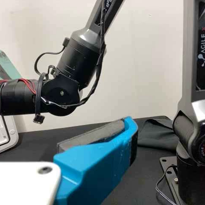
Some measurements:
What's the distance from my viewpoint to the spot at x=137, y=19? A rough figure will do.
I'd say 69 cm.

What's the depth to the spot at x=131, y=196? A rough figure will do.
About 38 cm from the camera.

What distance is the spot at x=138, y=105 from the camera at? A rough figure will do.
The depth is 78 cm.

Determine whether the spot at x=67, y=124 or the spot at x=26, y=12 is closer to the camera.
The spot at x=26, y=12 sits closer.

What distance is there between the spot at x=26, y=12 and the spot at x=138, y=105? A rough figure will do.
Just about 53 cm.

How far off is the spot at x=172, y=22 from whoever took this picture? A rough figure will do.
I'd say 70 cm.

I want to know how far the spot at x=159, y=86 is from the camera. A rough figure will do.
Estimated at 76 cm.

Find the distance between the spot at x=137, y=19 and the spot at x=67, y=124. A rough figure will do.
Straight line: 48 cm.

